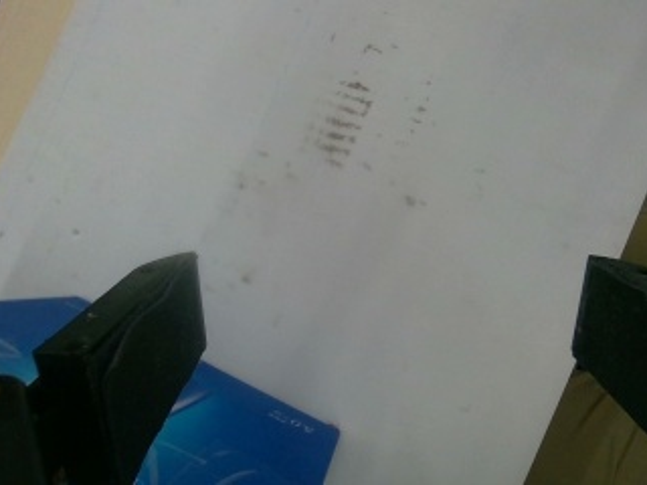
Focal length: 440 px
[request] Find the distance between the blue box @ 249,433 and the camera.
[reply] 11.1 inches, roughly.
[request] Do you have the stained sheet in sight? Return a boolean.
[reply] True
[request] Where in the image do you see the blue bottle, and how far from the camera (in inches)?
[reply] This photo doesn't show any blue bottle.
